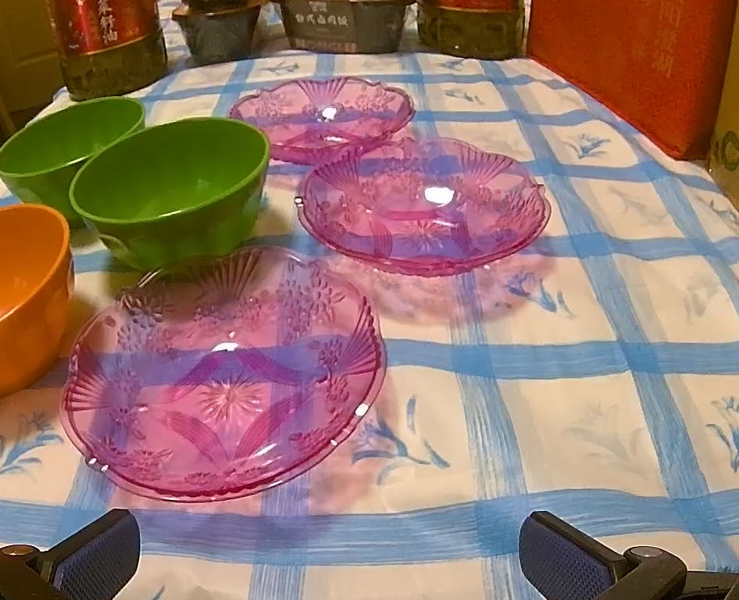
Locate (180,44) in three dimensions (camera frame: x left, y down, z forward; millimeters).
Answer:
(311, -446, 900)

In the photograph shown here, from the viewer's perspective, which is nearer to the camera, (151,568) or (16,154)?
(151,568)

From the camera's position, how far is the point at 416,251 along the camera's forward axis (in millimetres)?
435

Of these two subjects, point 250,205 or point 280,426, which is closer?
point 280,426

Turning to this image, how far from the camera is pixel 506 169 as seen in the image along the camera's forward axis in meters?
0.457

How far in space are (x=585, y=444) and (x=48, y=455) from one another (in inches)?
12.34

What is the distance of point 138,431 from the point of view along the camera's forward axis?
31.7 centimetres

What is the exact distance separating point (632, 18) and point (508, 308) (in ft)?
1.372

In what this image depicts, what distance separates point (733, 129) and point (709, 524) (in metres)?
0.414

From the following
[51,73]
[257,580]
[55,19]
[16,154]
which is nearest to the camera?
[257,580]

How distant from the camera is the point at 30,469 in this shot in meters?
0.296

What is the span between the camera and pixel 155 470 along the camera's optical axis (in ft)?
0.962

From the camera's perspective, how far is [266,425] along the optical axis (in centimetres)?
32.1

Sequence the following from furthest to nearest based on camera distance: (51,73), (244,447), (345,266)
(51,73)
(345,266)
(244,447)

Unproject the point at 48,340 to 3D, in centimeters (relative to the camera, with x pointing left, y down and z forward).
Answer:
(20.5, 2.1, 33.4)

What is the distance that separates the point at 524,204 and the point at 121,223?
0.287 metres

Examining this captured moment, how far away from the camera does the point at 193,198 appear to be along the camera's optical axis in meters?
0.459

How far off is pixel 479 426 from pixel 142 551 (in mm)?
191

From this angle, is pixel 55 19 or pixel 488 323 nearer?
pixel 488 323

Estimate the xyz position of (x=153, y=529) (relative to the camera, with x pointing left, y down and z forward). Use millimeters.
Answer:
(111, 116, 269)

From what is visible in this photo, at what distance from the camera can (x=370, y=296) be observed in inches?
15.55

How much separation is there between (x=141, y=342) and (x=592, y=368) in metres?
0.286

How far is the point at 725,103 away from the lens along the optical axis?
49.7 centimetres
